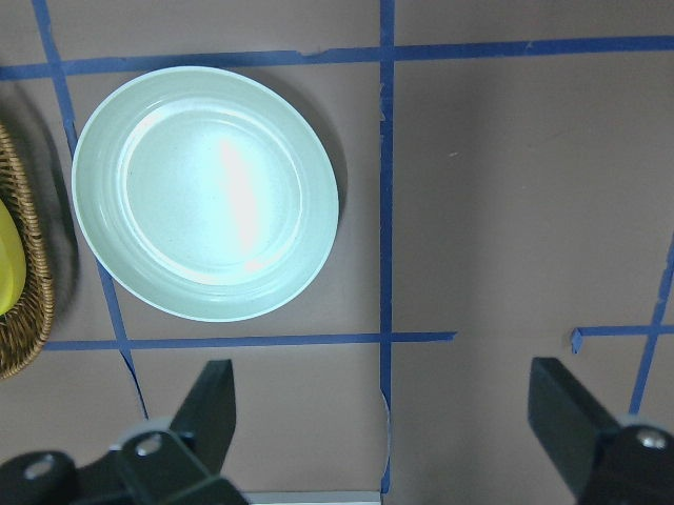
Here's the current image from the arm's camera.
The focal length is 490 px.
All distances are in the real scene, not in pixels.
Input: If I drew a straight line from the point at [579, 439] to the point at [407, 231], how long would it be?
Output: about 29cm
Input: What distance separates the point at [396, 243] from the camera?
Output: about 40cm
Input: depth of the point at [629, 34]
Output: about 34cm
Input: Of the two, the point at [606, 430] and the point at [343, 86], which one is farther back?
Output: the point at [343, 86]
Input: what depth is the point at [407, 231] at
Output: about 40cm
Input: Is the point at [579, 439] less than 20cm away from where the picture was taken? True or false?
Output: true
